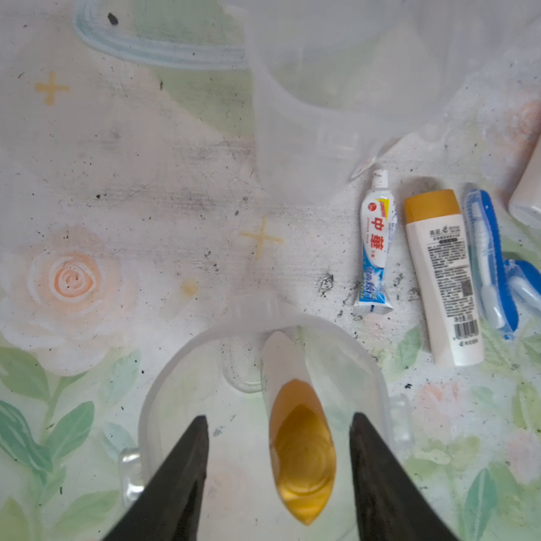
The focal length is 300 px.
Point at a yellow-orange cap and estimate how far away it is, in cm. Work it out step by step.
Position in the image: (428, 205)
Edge pixels: (405, 210), (457, 200)
Span in the image = √((457 − 405)² + (210 − 200)²) = 53 px
True span ≈ 3.8 cm
Distance = focal length × true span ÷ span in the image = 300 × 3.8 ÷ 53 = 21.5 cm
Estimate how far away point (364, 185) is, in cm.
23.8
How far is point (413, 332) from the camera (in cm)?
23.5
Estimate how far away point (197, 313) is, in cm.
22.2
